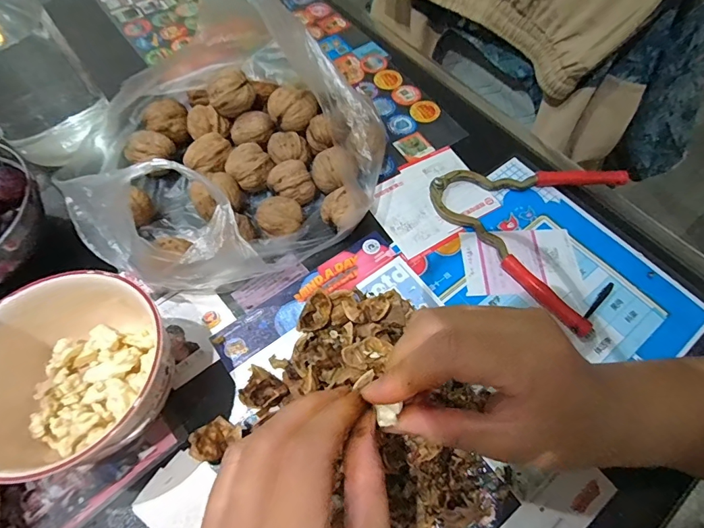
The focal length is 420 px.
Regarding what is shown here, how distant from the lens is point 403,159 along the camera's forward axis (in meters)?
0.40

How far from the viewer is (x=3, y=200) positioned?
0.32m

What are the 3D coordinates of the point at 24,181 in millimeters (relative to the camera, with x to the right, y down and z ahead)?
(-234, -60, 331)

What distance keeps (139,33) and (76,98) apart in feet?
0.60

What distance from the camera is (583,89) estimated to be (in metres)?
0.55

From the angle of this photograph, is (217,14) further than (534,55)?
No

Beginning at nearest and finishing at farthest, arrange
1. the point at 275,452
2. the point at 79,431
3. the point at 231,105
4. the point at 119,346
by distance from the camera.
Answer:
the point at 275,452 < the point at 79,431 < the point at 119,346 < the point at 231,105

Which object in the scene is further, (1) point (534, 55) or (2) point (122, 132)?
(1) point (534, 55)

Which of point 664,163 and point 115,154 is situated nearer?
point 115,154

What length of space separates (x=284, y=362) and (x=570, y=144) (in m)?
0.55

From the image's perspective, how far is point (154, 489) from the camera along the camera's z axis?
0.907ft

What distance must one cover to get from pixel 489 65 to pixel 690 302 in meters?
0.49

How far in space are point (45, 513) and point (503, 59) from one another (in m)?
0.71

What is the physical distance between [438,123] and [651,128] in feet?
1.33

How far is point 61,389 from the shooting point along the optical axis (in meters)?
0.29

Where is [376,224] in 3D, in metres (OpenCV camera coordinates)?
(0.023, -0.034, 0.363)

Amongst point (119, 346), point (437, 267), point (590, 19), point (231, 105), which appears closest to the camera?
point (119, 346)

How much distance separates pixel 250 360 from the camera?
0.31m

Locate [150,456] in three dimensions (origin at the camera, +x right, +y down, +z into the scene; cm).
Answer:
(-12.8, 12.3, 28.6)

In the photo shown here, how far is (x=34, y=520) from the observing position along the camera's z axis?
0.897 ft

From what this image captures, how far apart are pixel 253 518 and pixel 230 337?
196 millimetres

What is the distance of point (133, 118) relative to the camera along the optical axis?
0.39 m

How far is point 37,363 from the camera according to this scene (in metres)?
0.30
